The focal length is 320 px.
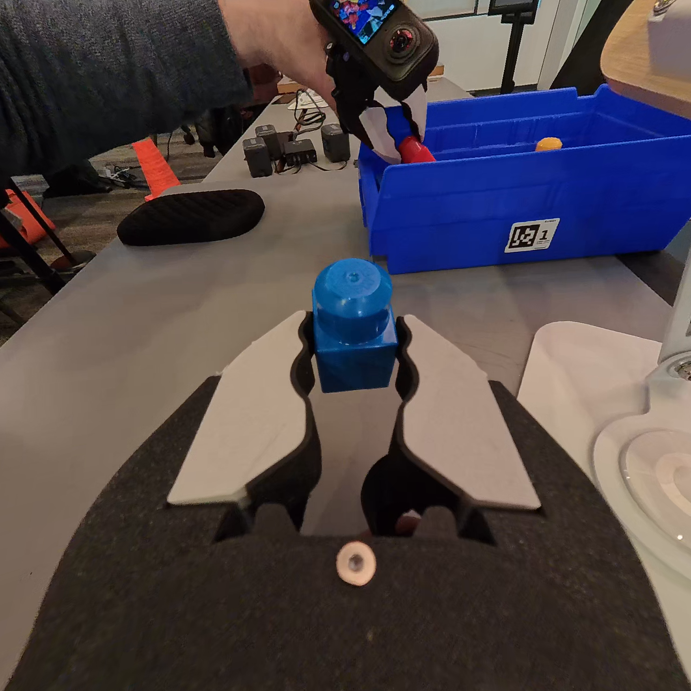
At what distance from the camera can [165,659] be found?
0.041 metres

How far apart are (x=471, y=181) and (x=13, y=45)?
1.293ft

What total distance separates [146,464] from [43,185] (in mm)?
4342

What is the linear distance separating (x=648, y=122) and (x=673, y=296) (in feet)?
0.629

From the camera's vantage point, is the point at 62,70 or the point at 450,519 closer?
the point at 450,519

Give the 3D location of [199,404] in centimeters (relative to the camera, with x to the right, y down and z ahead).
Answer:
(-3.7, 1.5, 8.3)

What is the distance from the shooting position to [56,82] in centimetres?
28.9

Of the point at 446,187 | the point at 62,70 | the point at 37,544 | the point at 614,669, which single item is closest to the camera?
the point at 614,669

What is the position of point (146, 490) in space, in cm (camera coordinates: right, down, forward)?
(-3.9, 2.9, 6.4)

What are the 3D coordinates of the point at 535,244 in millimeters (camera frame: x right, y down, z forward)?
(177, -93, 289)

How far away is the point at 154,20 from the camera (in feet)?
0.934

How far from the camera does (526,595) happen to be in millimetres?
45

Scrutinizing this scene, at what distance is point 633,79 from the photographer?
0.409 feet

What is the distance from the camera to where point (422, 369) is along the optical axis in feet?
0.312

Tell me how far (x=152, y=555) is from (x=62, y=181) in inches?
154.20

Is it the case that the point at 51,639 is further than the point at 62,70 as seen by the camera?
No

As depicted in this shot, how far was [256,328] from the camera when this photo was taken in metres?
0.281

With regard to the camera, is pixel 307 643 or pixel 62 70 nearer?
pixel 307 643

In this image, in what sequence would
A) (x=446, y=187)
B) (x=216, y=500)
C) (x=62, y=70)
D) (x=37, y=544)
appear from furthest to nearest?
1. (x=62, y=70)
2. (x=446, y=187)
3. (x=37, y=544)
4. (x=216, y=500)

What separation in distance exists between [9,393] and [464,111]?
1.731 ft

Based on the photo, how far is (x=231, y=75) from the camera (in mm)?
319

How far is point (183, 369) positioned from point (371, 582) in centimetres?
24.6

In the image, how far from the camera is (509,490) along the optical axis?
63mm
